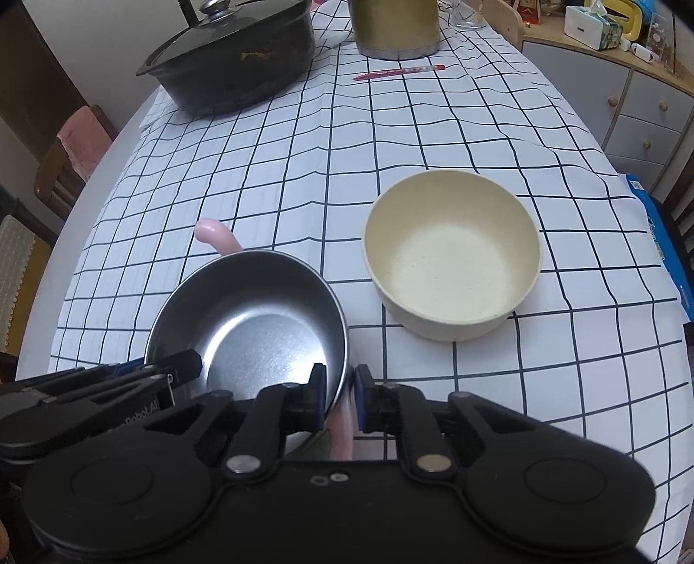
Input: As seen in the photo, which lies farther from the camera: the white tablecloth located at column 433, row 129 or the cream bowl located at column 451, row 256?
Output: the white tablecloth
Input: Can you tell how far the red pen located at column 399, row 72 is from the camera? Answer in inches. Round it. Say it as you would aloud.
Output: fourteen inches
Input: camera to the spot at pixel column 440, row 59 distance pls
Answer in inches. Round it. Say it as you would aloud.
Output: fourteen inches
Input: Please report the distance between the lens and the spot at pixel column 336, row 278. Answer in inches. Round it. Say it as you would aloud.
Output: ten inches
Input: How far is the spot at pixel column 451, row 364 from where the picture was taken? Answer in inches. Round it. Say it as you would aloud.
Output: eight inches
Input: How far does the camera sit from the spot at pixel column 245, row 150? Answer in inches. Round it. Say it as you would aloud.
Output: thirteen inches
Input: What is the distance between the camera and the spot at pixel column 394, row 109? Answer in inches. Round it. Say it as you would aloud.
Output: thirteen inches
